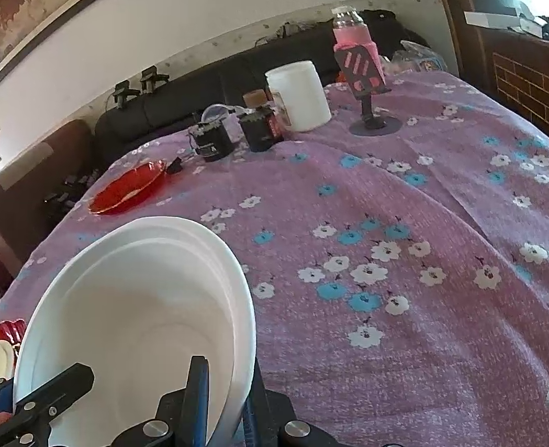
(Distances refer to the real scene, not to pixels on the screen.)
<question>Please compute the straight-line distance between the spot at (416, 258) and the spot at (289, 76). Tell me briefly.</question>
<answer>Approximately 0.363 m.</answer>
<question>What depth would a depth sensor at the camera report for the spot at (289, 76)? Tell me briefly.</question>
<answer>Looks like 0.480 m.</answer>
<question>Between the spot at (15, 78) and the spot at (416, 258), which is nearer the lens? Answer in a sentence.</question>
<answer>The closer one is the spot at (416, 258).</answer>
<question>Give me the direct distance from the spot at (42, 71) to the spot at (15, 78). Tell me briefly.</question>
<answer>0.266 m or so.</answer>
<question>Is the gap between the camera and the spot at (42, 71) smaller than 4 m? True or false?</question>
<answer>True.</answer>
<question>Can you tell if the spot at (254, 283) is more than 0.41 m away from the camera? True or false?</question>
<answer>False.</answer>
